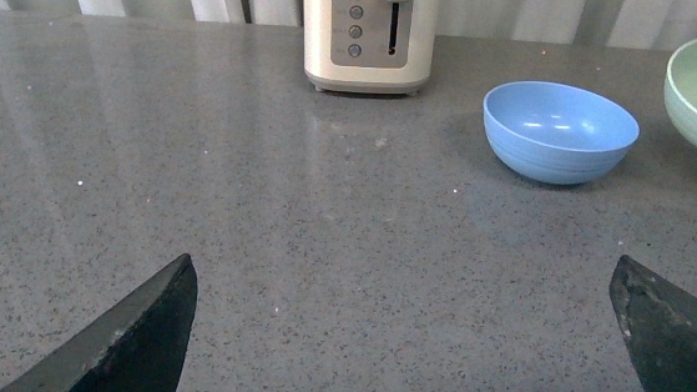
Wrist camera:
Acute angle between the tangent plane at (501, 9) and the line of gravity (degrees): 1
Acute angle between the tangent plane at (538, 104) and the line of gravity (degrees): 21
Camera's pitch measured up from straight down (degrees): 54
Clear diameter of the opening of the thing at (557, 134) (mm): 130
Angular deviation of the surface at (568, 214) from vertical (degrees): 90
